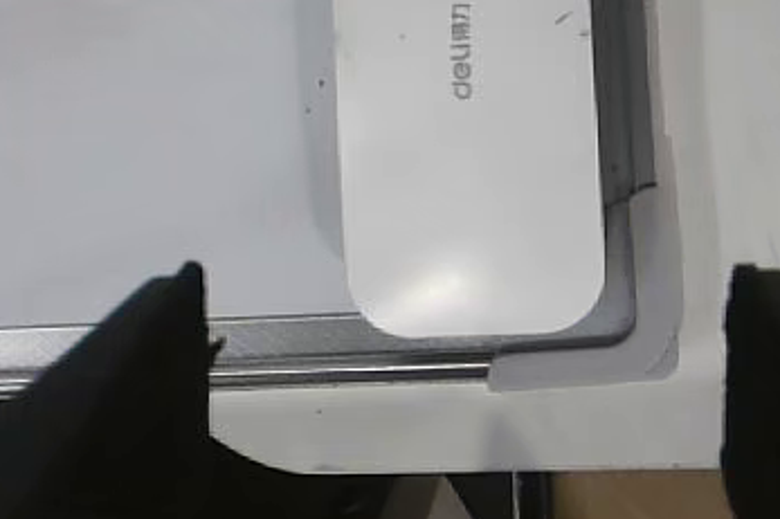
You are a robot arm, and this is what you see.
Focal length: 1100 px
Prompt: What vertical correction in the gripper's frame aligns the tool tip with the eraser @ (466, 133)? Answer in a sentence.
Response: The TCP, moving up or down in gripper coordinates to center on the eraser @ (466, 133), needs to go 0.040 m down.

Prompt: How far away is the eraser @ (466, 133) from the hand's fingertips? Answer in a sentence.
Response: From the end effector fingertips to the eraser @ (466, 133) it is 0.145 m.

